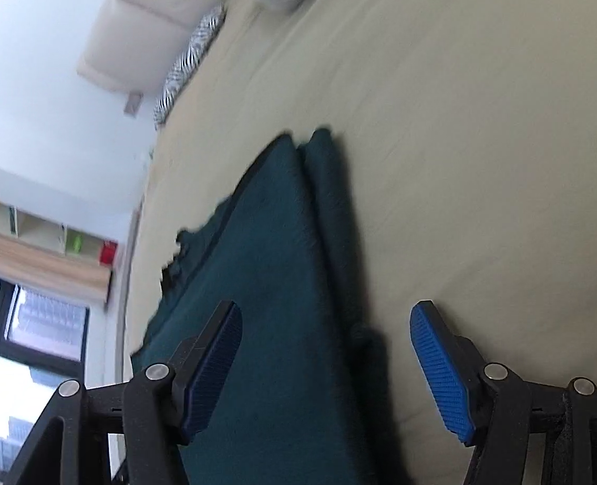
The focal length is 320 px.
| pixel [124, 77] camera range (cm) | 145 |
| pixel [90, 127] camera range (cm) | 174 |
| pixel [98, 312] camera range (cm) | 235 |
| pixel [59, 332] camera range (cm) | 207 |
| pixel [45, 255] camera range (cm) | 207 |
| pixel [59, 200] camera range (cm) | 176 |
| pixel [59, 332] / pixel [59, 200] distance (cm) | 112 |
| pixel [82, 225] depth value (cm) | 197 |
